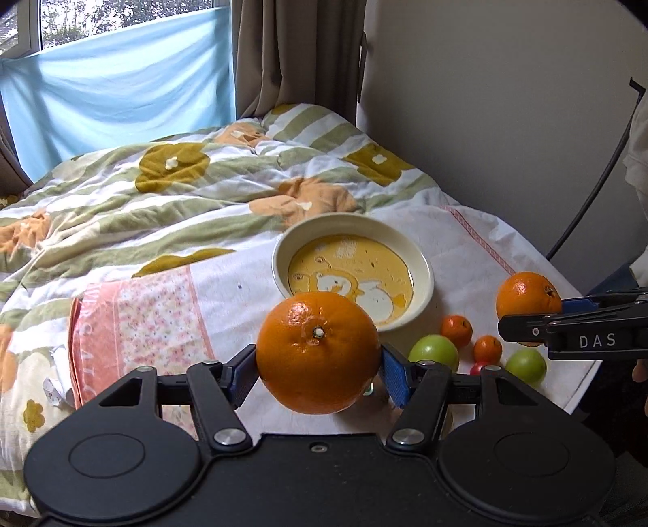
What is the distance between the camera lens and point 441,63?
2.780 feet

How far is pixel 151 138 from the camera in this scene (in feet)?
3.863

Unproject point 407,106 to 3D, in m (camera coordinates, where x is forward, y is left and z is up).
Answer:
(1.099, -0.377, 0.752)

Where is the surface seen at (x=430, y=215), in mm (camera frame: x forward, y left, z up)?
(508, -199, 118)

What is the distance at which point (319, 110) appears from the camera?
1.076 meters

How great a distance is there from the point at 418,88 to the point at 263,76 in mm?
630

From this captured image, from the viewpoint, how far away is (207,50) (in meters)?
1.033

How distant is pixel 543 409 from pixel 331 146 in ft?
3.727

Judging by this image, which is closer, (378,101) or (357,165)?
(357,165)

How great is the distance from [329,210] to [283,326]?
0.682 metres

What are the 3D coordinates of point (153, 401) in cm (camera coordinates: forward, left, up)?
(7.2, 4.8, -3.4)

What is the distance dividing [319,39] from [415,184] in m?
0.885

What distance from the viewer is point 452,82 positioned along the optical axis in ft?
2.798

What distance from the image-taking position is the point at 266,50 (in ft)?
3.046

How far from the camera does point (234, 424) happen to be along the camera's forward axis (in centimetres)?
6.6

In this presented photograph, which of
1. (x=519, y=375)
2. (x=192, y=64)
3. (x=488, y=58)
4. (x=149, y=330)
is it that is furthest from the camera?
(x=192, y=64)

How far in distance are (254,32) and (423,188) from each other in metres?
0.917

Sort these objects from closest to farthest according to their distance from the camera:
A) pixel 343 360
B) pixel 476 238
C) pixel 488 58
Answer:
1. pixel 343 360
2. pixel 476 238
3. pixel 488 58

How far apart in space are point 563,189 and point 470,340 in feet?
2.391

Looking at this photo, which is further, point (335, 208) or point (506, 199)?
point (506, 199)

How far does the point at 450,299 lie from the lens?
15.02 inches

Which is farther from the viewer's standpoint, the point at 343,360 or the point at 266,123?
the point at 266,123

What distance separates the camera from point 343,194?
816 millimetres
